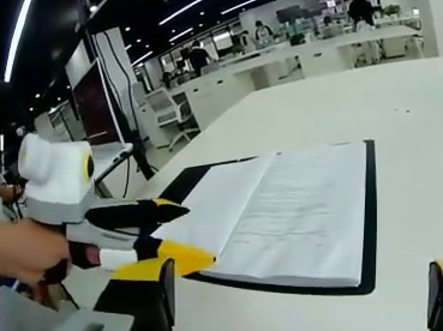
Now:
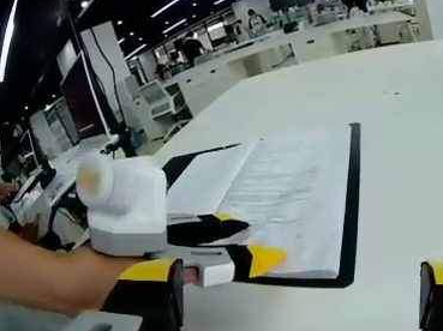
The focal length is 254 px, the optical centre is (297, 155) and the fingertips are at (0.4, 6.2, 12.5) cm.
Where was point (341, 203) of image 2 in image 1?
[360, 215]
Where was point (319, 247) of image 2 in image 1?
[340, 257]
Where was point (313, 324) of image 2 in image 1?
[336, 329]
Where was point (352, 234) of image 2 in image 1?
[371, 245]
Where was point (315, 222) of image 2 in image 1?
[335, 233]
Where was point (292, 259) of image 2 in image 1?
[314, 269]
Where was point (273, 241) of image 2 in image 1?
[294, 251]
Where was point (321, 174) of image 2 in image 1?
[338, 188]
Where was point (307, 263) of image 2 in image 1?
[329, 272]
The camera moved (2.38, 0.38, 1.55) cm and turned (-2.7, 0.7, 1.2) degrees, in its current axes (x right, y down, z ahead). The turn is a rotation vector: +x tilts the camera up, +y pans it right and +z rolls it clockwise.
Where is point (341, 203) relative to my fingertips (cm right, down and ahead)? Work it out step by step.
Match in image 1: (360, 215)
Lens distortion: too large to triangulate
Estimated depth ≈ 29.6 cm
Right of the camera ≈ 5.3 cm
Down from the camera ≈ 5.7 cm
From the fingertips = (right, down, depth) − fingertips = (5.3, 5.7, 29.6) − (0.4, 6.2, 12.5) = (4.9, -0.5, 17.1) cm
Would the fingertips close on that exact spot? no
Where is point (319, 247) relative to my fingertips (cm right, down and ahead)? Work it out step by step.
Match in image 1: (340, 257)
Lens distortion: too large to triangulate
Estimated depth ≈ 24.5 cm
Right of the camera ≈ 2.3 cm
Down from the camera ≈ 9.3 cm
From the fingertips = (right, down, depth) − fingertips = (2.3, 9.3, 24.5) − (0.4, 6.2, 12.5) = (1.9, 3.1, 12.0) cm
Would the fingertips close on that exact spot? no
